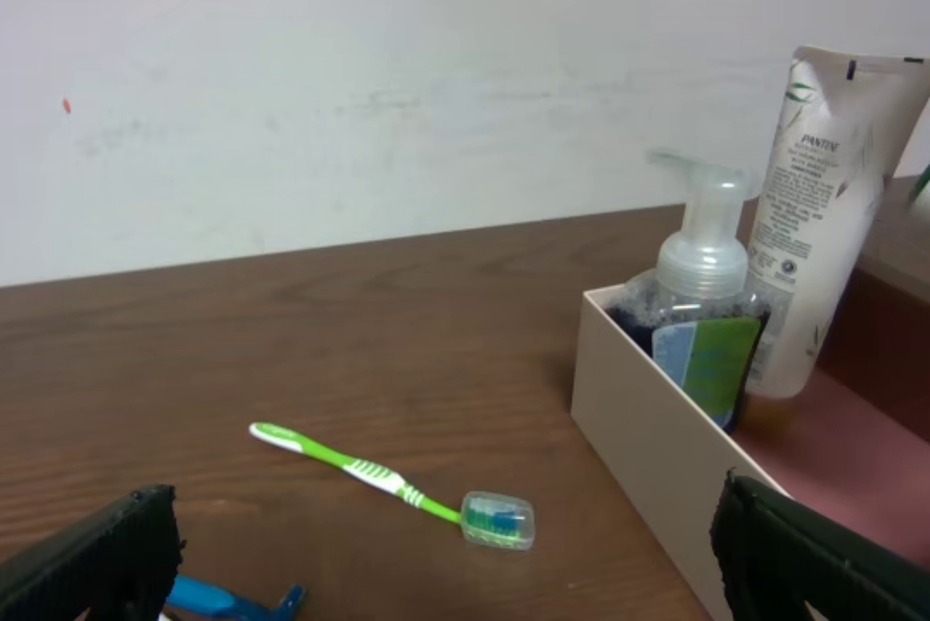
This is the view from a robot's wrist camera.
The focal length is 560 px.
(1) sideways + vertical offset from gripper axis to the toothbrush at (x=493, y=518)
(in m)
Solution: right by 0.030, down by 0.141
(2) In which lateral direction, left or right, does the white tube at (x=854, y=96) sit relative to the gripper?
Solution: right
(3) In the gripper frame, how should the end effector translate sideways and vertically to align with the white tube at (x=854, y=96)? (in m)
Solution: right by 0.192, up by 0.049
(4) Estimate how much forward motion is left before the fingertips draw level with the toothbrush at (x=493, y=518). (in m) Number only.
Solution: 0.132
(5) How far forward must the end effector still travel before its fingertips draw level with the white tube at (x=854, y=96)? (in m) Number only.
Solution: 0.201
